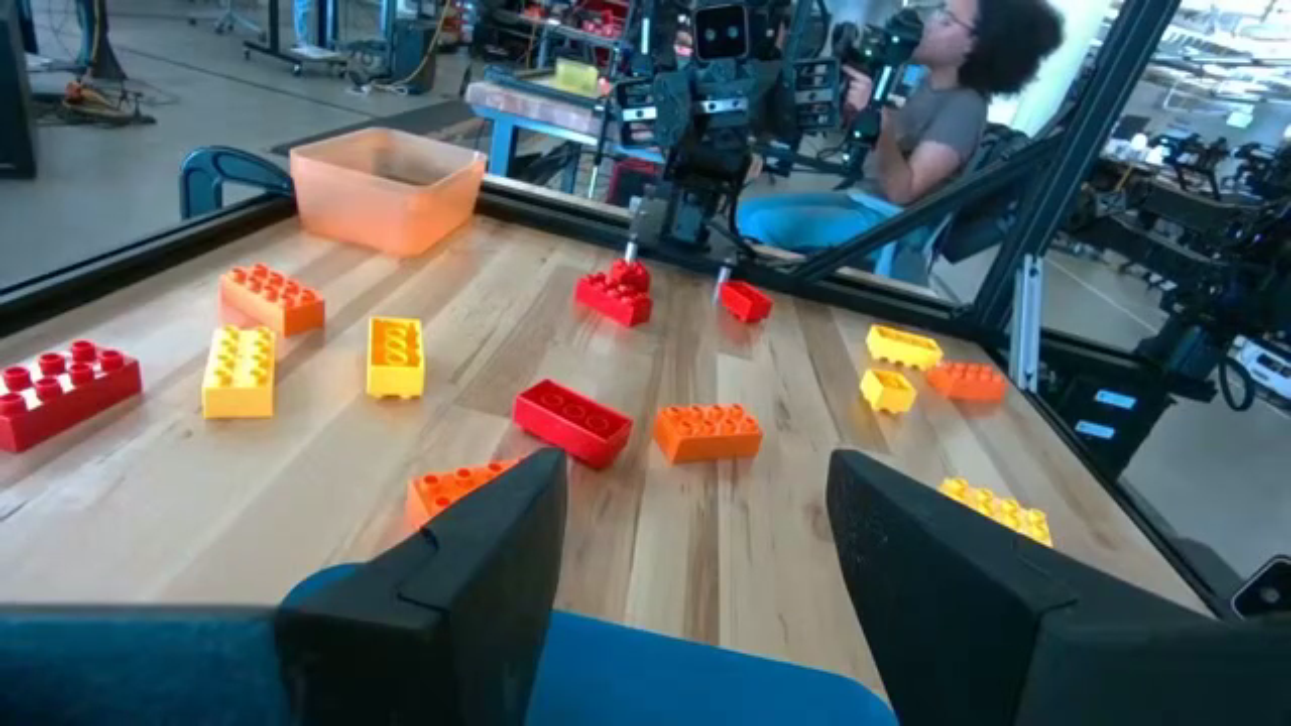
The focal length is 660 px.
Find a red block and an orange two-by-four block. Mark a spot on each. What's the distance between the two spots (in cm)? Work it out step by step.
Red block: pixel (83, 380), depth ≈ 31.4 cm
Orange two-by-four block: pixel (700, 432), depth ≈ 40.4 cm
Gap across the image ≈ 30.8 cm
Depth gap = 40.4 − 31.4 = 9.0 cm
Straight-line distance = √(gap across the image² + depth gap²) = √(30.8² + 9.0²) = 32.1 cm
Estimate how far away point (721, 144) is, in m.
0.564
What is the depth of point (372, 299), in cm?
49.3
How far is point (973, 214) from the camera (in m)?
0.744
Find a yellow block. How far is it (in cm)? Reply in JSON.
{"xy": [239, 364], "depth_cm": 35.3}
